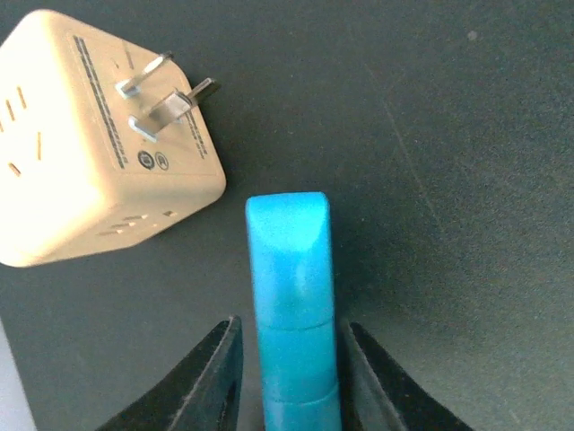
What's the camera depth reading for the spot at <268, 216>?
76 millimeters
Depth of the spot at <111, 119> from the viewer?
93 millimeters
From where this photo was taken, how far away is the spot at <104, 100>?
94 millimeters
Tell me how far it is between the spot at <453, 263> and the spot at <111, 119>.
103 millimeters
If I'm looking through this camera, how far away is the spot at <173, 256>?
151 millimeters
the depth at the spot at <422, 365>?
108 millimeters
